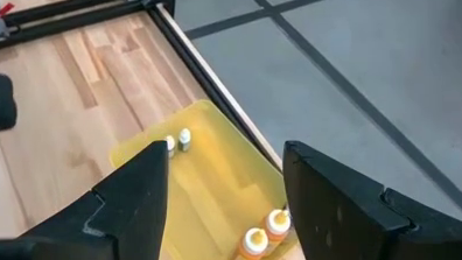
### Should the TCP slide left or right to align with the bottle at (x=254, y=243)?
right

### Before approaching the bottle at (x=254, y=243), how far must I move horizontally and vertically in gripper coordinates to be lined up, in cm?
right 5.7 cm / down 26.0 cm

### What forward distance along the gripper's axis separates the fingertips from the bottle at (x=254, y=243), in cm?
25.7 cm

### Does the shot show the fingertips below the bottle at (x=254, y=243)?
no

